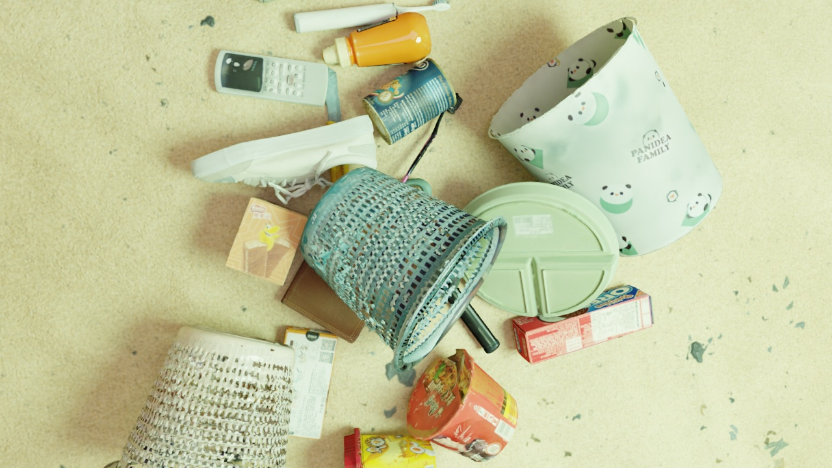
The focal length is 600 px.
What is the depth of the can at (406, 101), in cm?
82.4
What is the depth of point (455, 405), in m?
0.792
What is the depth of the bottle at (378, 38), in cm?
82.0
